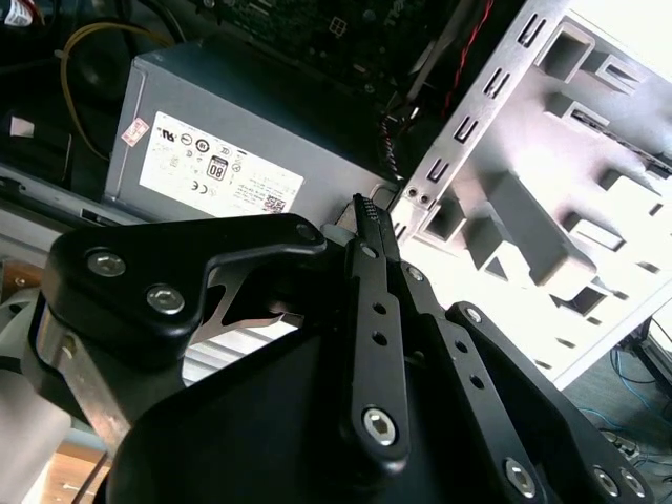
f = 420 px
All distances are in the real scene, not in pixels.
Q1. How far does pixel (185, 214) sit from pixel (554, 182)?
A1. 0.31 meters

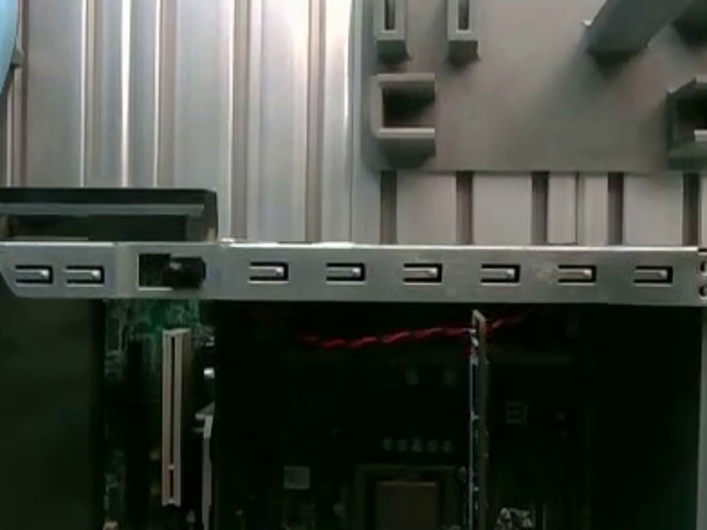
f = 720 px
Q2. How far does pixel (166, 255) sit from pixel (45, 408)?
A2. 0.16 meters

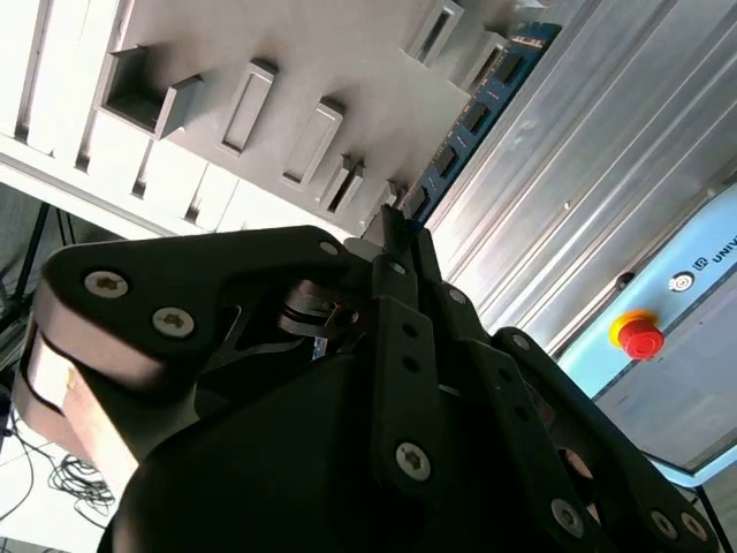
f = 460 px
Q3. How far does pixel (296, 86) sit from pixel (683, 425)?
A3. 0.44 meters

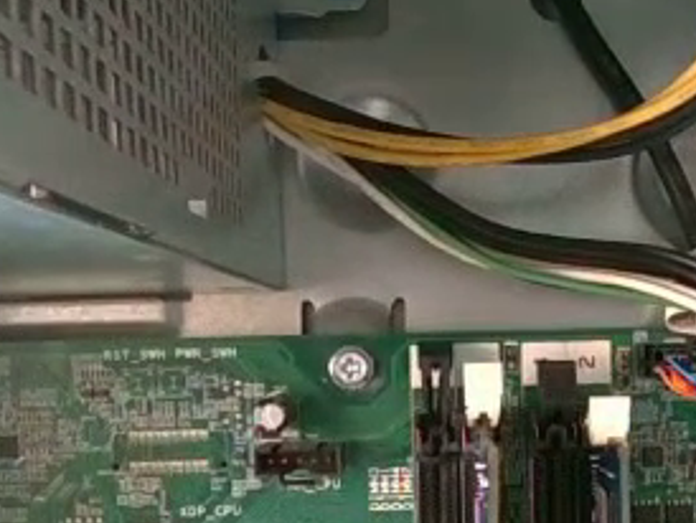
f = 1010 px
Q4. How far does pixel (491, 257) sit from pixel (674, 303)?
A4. 0.03 meters

